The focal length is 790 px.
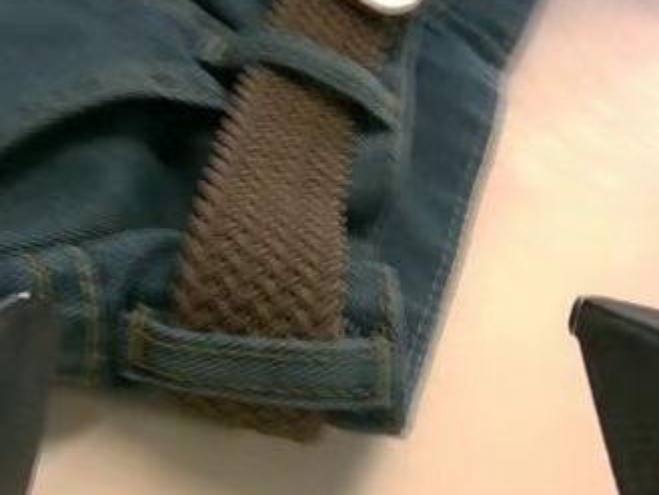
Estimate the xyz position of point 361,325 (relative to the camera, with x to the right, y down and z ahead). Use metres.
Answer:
(0.005, 0.014, 0.142)

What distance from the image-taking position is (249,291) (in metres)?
0.133

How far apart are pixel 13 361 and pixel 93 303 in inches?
1.88

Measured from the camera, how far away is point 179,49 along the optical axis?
0.169m

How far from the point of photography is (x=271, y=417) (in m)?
0.136

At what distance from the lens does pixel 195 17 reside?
17.9 cm

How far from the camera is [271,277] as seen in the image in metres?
0.136

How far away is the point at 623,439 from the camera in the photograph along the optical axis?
9.1cm

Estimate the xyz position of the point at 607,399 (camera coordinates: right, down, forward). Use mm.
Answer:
(33, 18, 95)

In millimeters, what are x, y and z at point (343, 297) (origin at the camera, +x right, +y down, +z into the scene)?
(2, 9, 142)

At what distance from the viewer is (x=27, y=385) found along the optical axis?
83 millimetres

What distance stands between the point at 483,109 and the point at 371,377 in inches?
3.88

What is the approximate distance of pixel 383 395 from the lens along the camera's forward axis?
133 millimetres

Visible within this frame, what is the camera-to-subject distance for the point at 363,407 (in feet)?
0.438
